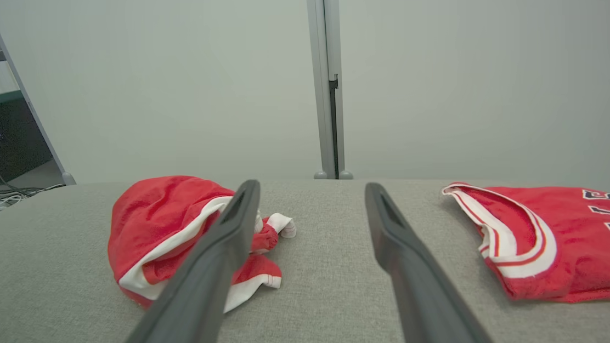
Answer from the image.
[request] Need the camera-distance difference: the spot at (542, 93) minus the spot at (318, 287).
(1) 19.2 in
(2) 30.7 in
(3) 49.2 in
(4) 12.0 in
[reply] (4) 12.0 in
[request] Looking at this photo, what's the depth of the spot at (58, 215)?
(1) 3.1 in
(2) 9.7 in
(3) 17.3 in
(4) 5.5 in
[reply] (3) 17.3 in
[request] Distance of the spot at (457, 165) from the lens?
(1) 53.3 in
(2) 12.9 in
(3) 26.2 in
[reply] (3) 26.2 in
